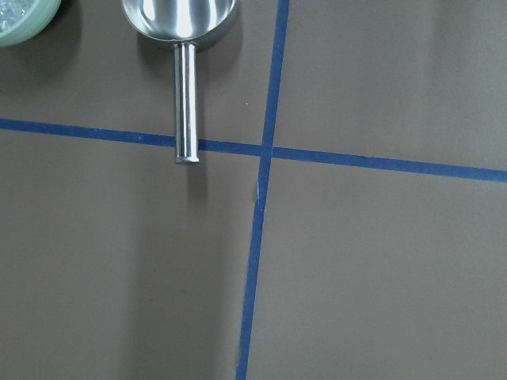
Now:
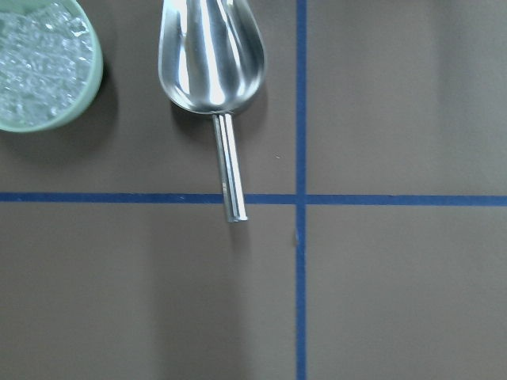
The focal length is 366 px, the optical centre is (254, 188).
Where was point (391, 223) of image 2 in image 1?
[361, 187]
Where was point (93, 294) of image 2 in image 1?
[39, 230]
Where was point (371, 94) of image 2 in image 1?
[356, 42]
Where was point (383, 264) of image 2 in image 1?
[347, 230]
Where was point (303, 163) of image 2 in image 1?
[273, 112]
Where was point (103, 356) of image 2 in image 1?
[45, 295]
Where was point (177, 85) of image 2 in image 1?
[140, 10]
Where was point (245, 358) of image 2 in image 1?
[191, 312]
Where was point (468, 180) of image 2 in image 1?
[451, 148]
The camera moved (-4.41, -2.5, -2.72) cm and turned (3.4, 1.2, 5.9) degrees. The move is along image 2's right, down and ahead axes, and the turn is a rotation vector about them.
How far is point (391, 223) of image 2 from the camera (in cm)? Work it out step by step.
Match in image 1: (361, 187)
Lens distortion: small
Without the rotation = (361, 187) rotated by (-3.4, -1.2, -5.9) degrees = (353, 198)
Parallax in x = 353 - 391 = -38 px
Pixels from centre = 353 - 254 = 99 px
Depth = (focal length × move right - pixels from centre × move ahead) / parallax = (366 × (-4.41) - 99 × (-2.72)) / (-38) = (-1614.06 - (-269.28)) / (-38) = -1344.78 / (-38) = 35.4 cm
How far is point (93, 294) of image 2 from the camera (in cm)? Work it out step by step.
Match in image 1: (39, 230)
Lens distortion: small
Without the rotation = (39, 230) rotated by (-3.4, -1.2, -5.9) degrees = (33, 276)
Parallax in x = 33 - 93 = -60 px
Pixels from centre = 33 - 254 = -221 px
Depth = (focal length × move right - pixels from centre × move ahead) / parallax = (366 × (-4.41) - (-221) × (-2.72)) / (-60) = (-1614.06 - 601.12) / (-60) = -2215.18 / (-60) = 36.9 cm
